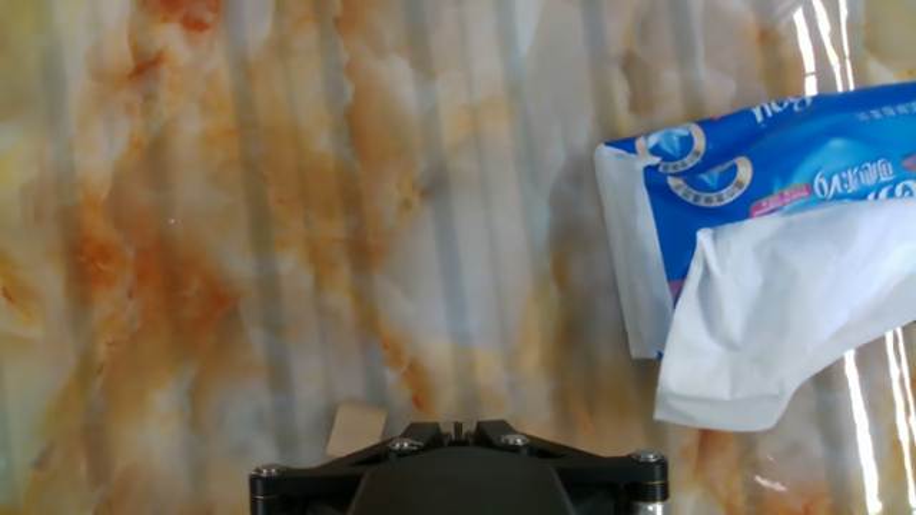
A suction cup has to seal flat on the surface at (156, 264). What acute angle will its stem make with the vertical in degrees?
0 deg
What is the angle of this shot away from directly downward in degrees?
4 deg
